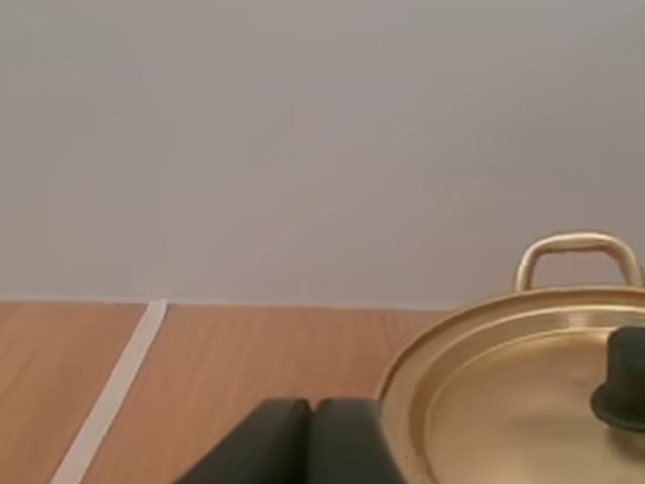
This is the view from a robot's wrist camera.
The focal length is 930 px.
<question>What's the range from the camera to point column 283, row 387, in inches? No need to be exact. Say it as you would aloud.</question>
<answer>Eighteen inches.</answer>
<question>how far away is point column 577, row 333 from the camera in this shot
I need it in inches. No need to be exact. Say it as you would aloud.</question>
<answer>Fourteen inches.</answer>
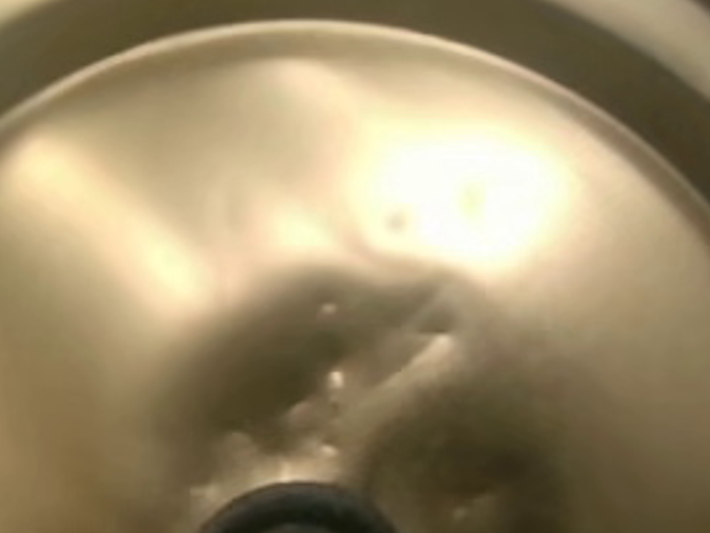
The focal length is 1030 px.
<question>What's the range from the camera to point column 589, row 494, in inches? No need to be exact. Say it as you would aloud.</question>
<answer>Six inches.</answer>
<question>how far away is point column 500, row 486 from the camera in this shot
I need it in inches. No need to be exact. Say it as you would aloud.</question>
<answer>Six inches.</answer>
